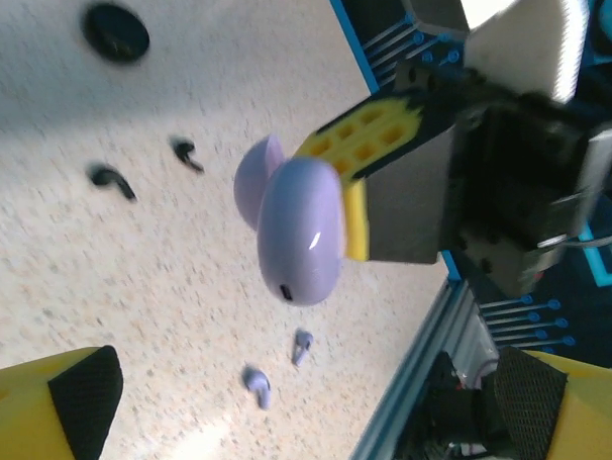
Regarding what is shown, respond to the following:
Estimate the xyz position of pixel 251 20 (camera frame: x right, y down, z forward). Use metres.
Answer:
(-0.065, -0.250, 0.463)

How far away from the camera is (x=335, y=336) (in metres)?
0.42

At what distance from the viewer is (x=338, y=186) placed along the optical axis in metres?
0.12

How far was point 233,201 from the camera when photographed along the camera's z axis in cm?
36.0

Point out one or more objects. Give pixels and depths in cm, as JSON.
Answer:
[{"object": "black case", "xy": [115, 30], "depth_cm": 29.1}, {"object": "lilac case", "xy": [299, 227], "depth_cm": 10.5}]

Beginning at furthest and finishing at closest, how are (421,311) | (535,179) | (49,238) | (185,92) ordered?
(421,311)
(185,92)
(49,238)
(535,179)

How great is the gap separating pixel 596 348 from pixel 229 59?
749 millimetres

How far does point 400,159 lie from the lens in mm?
129

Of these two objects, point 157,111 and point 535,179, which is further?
point 157,111

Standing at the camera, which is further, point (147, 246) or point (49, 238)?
point (147, 246)

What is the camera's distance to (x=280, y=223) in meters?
0.11

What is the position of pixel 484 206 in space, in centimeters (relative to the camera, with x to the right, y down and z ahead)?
(7.0, -0.9, 15.4)

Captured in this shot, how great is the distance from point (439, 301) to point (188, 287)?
1.542ft

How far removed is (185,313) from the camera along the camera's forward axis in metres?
0.29

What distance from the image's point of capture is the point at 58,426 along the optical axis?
0.07 meters

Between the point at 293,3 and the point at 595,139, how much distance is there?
535mm

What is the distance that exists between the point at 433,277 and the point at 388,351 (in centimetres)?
21.0

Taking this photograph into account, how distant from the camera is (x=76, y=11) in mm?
291
